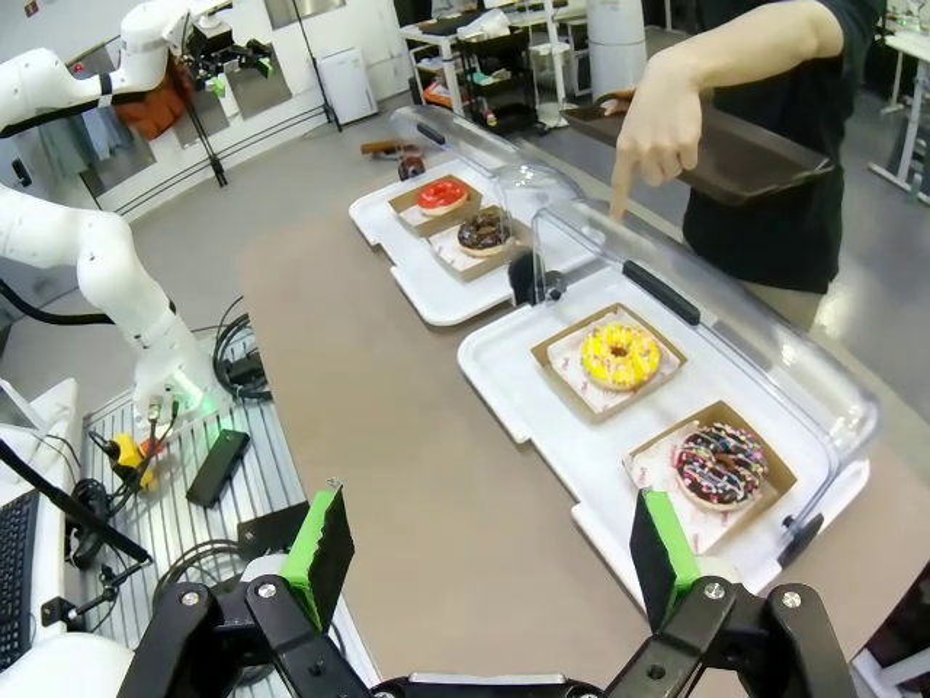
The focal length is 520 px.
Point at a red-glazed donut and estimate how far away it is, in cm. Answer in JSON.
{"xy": [443, 195], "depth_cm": 93.1}
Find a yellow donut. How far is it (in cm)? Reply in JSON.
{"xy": [621, 356], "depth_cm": 61.9}
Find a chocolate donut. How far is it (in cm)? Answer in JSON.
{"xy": [721, 466], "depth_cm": 46.7}
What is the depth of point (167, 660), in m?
0.070
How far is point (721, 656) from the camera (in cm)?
8.5
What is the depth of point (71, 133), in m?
2.858
